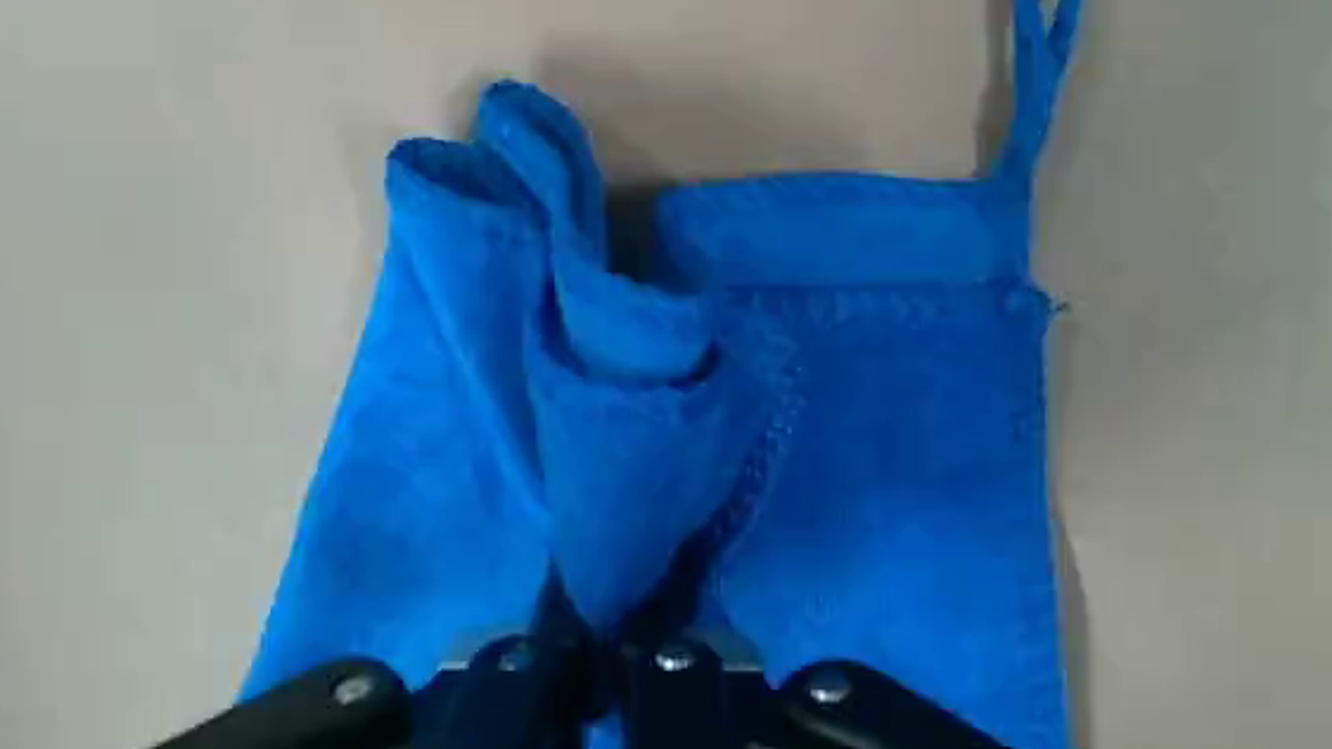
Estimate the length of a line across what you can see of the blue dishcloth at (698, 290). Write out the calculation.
Physical size ~ 11.0 cm
Opposite edges: (386, 260), (1046, 324)
Size in the image = sqrt((1046 - 386)**2 + (324 - 260)**2) = 663 px
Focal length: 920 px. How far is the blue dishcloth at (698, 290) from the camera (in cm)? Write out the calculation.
Depth = focal length * physical size / size in the image = 920 * 11.0 / 663 = 15.3 cm
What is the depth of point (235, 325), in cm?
16.8
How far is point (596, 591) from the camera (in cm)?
12.7
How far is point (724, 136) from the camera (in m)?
0.15
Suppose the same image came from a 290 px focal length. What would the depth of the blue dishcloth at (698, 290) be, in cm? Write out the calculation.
Depth = focal length * physical size / size in the image = 290 * 11.0 / 663 = 4.8 cm
